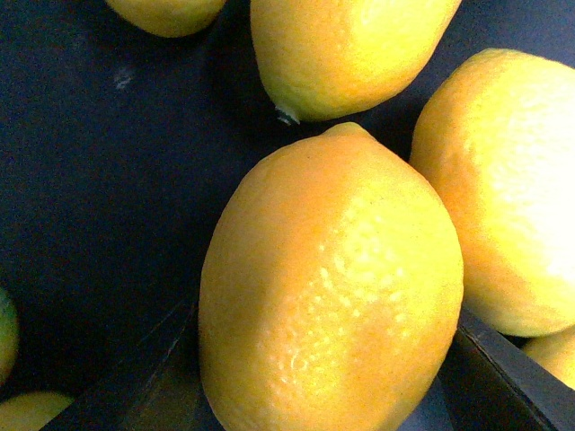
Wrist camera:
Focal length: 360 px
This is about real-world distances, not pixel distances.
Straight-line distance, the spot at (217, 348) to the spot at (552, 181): 82mm.
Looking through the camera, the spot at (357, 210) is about 66mm away.
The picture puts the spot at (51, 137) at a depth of 166mm.
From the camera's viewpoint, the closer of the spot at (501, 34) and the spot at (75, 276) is the spot at (501, 34).
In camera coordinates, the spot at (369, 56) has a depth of 94mm.
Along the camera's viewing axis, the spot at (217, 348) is 73mm out.
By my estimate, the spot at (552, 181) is 80mm from the camera.
